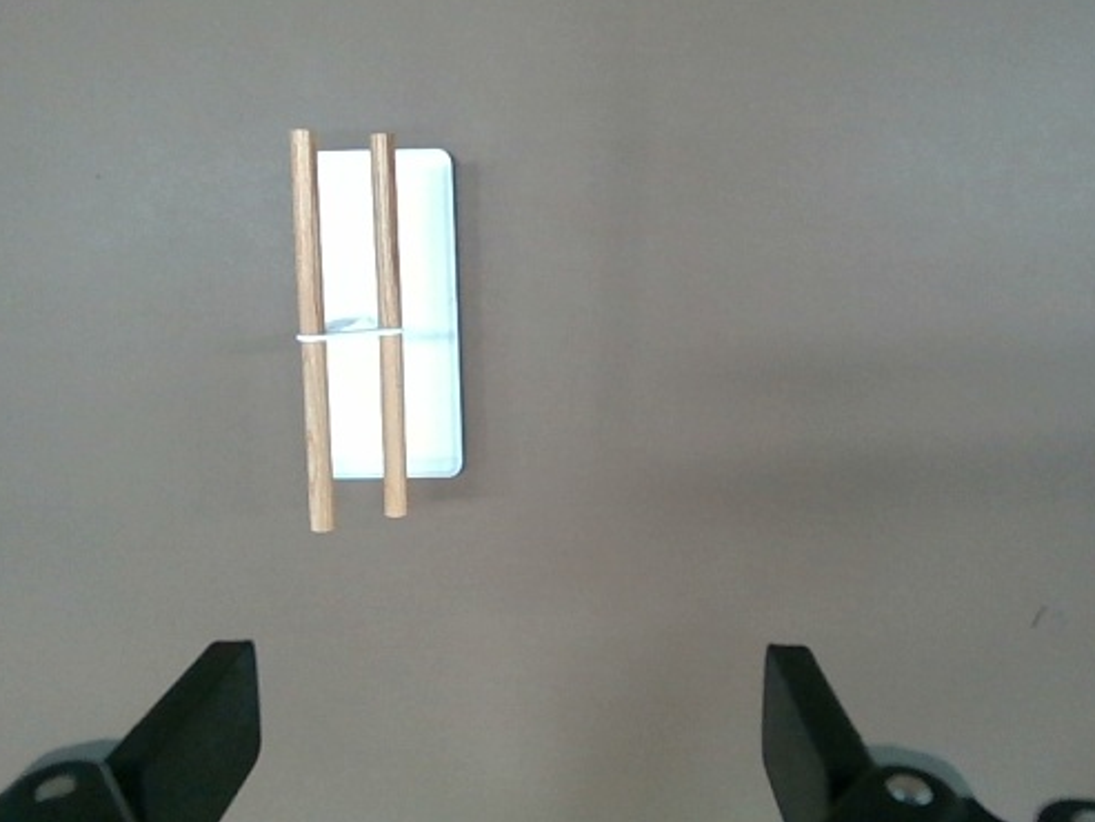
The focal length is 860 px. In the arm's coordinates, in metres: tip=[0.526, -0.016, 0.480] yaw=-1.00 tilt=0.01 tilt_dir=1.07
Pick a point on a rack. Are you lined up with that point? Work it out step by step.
Rack: at (380, 329)
Where the gripper would land: (553, 400)
Gap right in the picture ≈ -0.108 m
Gap up in the picture ≈ 0.058 m
Picture right, in the arm's axes = (cos(yaw), sin(yaw)) = (cos(-1.00), sin(-1.00)) = (0.540, -0.841)
Picture up, in the arm's axes = (-sin(yaw), cos(yaw)) = (0.841, 0.540)
Move = gap right × picture right + gap up × picture up = -0.108 × (0.540, -0.841) + 0.058 × (0.841, 0.540) = (-0.010, 0.122) m
Target = tip + move = (0.526, -0.016) + (-0.010, 0.122) = (0.516, 0.106) m
Length of the move = √((-0.010)² + 0.122²) = 0.122 m
Lined up (within 0.02 m)? 0.122 ≥ 0.02, so no
